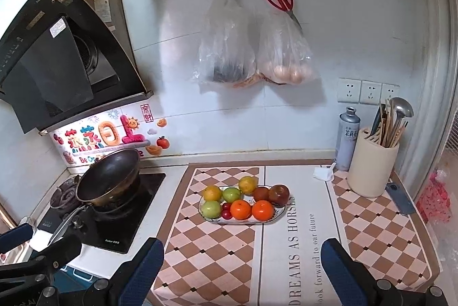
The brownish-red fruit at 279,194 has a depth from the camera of 60 cm.
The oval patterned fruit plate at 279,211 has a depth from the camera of 63 cm.
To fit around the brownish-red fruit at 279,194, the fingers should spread 6 cm.
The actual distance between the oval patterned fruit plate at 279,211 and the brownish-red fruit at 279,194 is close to 6 cm.
